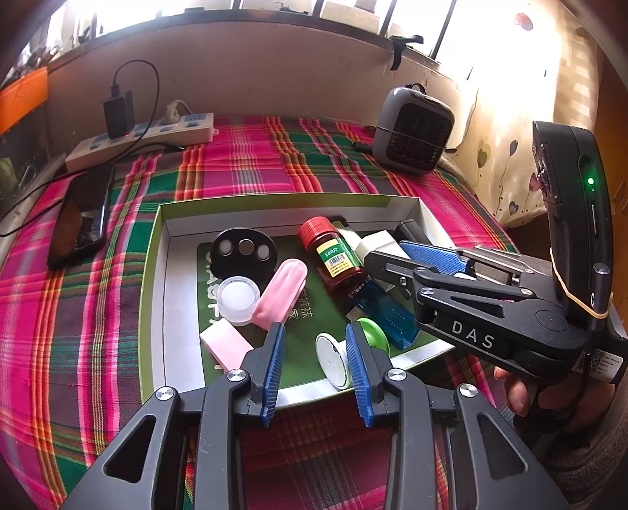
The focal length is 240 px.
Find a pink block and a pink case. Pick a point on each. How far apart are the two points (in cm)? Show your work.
Pink block: at (225, 343), depth ≈ 11.4 cm
Pink case: at (281, 292), depth ≈ 14.0 cm
Gap across the image ≈ 3.6 cm
Depth gap = 14.0 - 11.4 = 2.6 cm
Distance = √(gap across the image² + depth gap²) = √(3.6² + 2.6²) = 4.4 cm
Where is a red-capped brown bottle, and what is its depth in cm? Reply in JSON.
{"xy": [334, 255], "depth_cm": 16.1}
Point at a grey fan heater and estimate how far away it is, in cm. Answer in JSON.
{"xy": [412, 130], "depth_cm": 28.7}
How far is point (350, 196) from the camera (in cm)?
20.2
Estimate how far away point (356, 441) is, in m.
0.12
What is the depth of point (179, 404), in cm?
6.4
